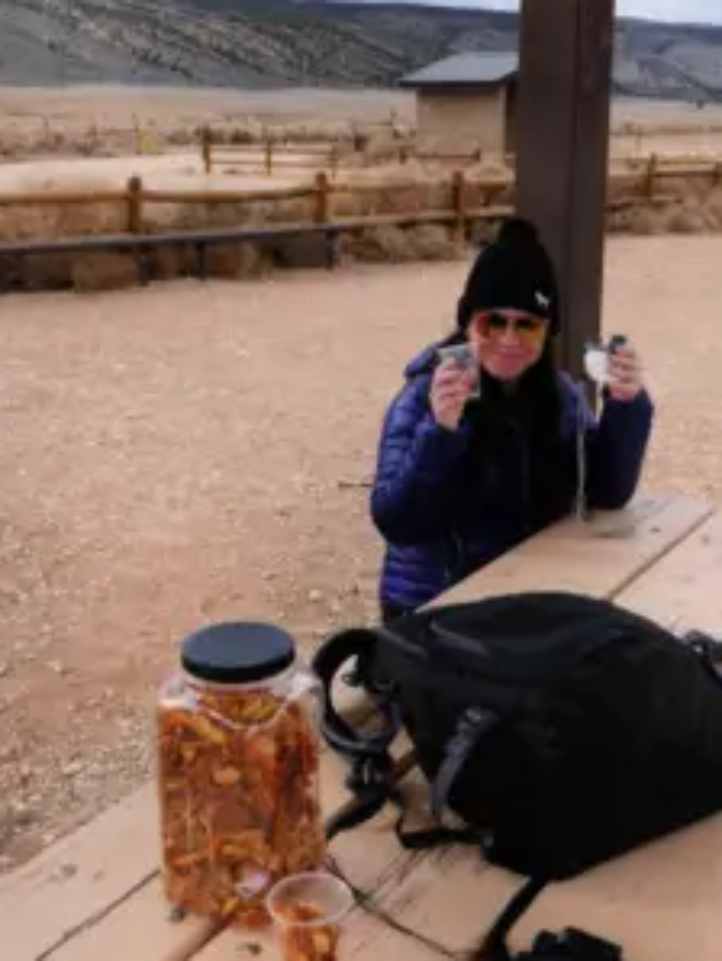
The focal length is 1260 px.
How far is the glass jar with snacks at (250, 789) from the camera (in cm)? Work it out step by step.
Endpoints: (231, 620), (244, 922)
Actual size ≈ 28.4 cm
Size in the image = √((244 − 231)² + (922 − 620)²) = 302 px
Distance from the camera = focal length × actual size ÷ size in the image = 1260 × 28.4 ÷ 302 = 118.5 cm
